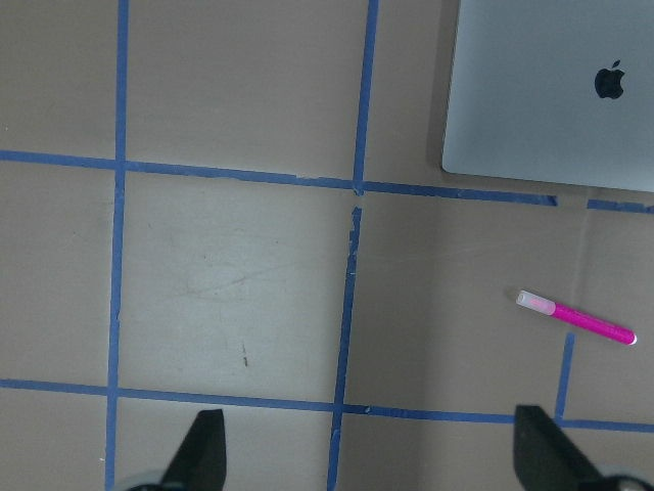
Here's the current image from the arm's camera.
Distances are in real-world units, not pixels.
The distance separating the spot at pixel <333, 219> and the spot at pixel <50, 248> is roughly 0.290 m.
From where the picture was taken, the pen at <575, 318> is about 0.492 m away.
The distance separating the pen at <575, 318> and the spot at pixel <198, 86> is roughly 0.450 m.
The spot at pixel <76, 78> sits 0.459 m from the camera.
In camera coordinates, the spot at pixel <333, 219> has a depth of 0.482 m.
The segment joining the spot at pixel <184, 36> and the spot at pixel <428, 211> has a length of 0.295 m.
